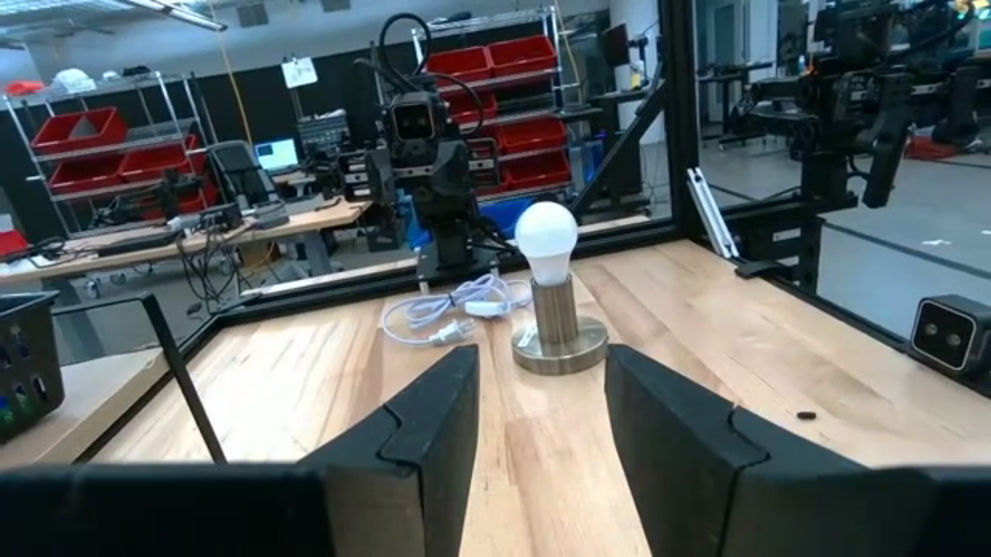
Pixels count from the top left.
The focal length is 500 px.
Input: From this photo, how wide is the white ball-shaped lamp located at [545, 225]?
Output: 2.1 inches
Input: Between the white ball-shaped lamp located at [545, 225] and the basket located at [33, 392], how far is it?
Output: 14.1 inches
Input: How far is the white ball-shaped lamp located at [545, 225] from me, looking through this camera?
Output: 17.9 inches
Input: How far back from the lens is the basket located at [33, 392]?
Output: 9.0 inches
Input: How long does the white ball-shaped lamp located at [545, 225] measure from end to end?
Output: 3.1 inches
